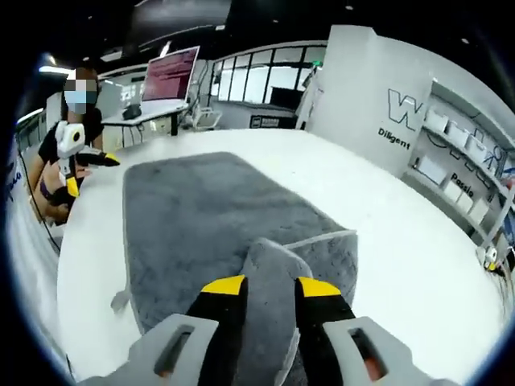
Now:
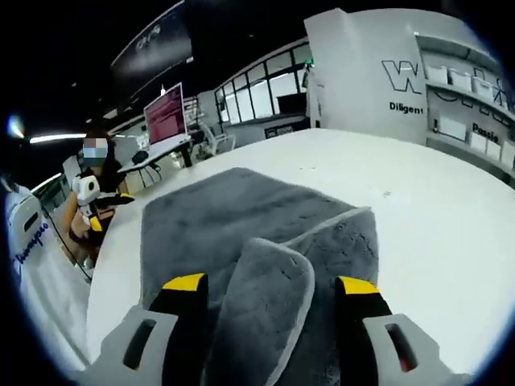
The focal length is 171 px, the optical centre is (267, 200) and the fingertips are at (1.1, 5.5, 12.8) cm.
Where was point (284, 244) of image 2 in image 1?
[287, 248]
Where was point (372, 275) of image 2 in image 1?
[354, 285]
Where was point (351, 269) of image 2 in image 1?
[338, 279]
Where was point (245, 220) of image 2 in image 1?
[241, 213]
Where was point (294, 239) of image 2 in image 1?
[292, 244]
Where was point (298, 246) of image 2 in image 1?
[296, 251]
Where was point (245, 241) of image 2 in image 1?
[252, 239]
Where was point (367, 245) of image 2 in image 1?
[352, 262]
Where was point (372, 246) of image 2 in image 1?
[355, 263]
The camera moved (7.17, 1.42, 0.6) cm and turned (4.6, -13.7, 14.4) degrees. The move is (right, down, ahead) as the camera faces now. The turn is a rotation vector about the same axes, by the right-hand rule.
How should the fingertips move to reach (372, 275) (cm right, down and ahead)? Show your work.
In image 1: (354, 285)
Lens distortion: too large to triangulate
Depth by eye ≈ 13.6 cm
Right of the camera ≈ 10.6 cm
Down from the camera ≈ 7.6 cm
Offset = (right, down, depth) - fingertips = (10.6, 7.6, 13.6) - (1.1, 5.5, 12.8) = (9.5, 2.1, 0.8) cm
Between the fingers? no
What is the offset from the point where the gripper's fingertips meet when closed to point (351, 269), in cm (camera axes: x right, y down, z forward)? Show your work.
In image 1: (338, 279)
Lens distortion: too large to triangulate
Depth by eye ≈ 15.0 cm
Right of the camera ≈ 8.6 cm
Down from the camera ≈ 7.1 cm
Offset = (right, down, depth) - fingertips = (8.6, 7.1, 15.0) - (1.1, 5.5, 12.8) = (7.5, 1.6, 2.2) cm
Between the fingers? no
